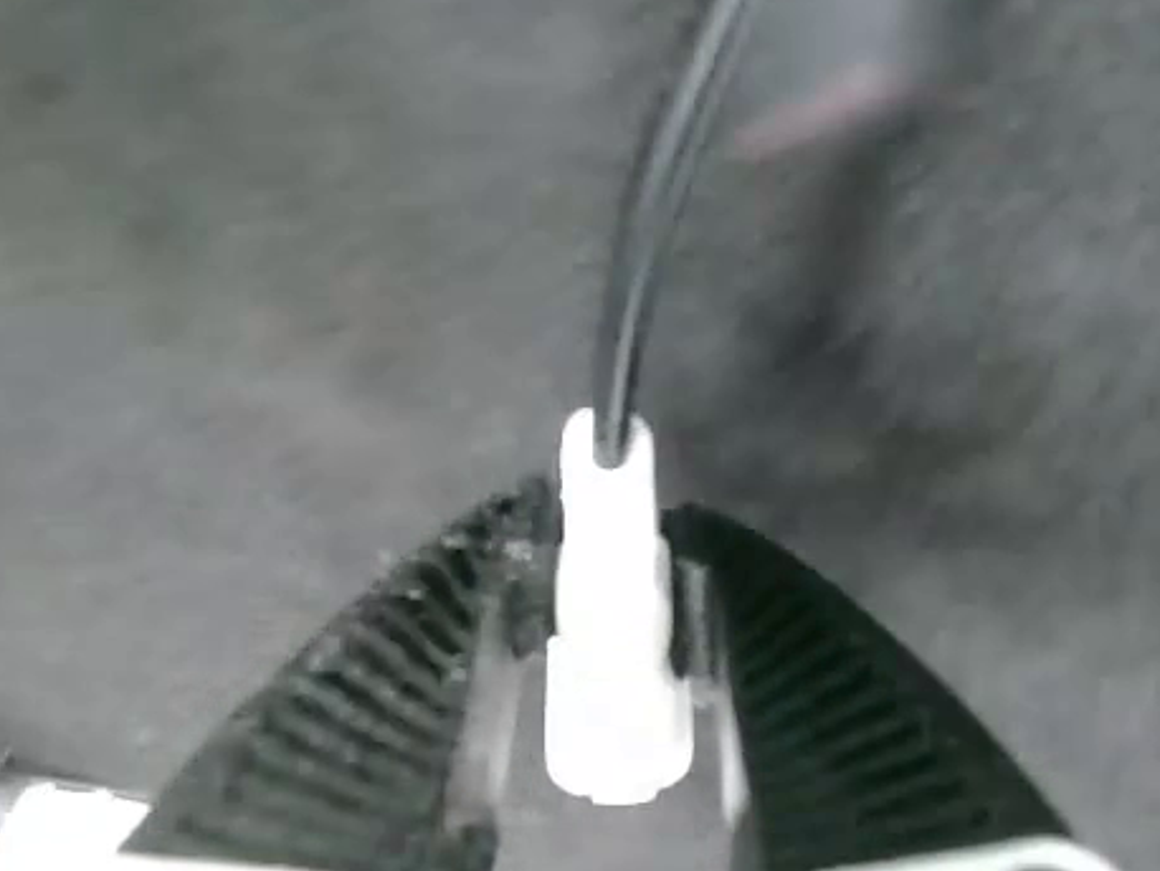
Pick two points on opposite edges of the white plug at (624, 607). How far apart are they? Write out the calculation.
Actual span ≈ 1.2 cm
Edge pixels: (555, 607), (672, 607)
Span in the image = 672 - 555 = 117 px
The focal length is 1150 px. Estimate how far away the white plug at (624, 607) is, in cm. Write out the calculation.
Distance from the camera = focal length × actual span / span in the image = 1150 × 1.2 / 117 = 11.8 cm
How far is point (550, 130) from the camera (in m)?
0.109
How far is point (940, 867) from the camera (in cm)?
8.0
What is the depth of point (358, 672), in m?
0.099
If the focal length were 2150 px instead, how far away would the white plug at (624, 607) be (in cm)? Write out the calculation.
Distance from the camera = focal length × actual span / span in the image = 2150 × 1.2 / 117 = 22.1 cm
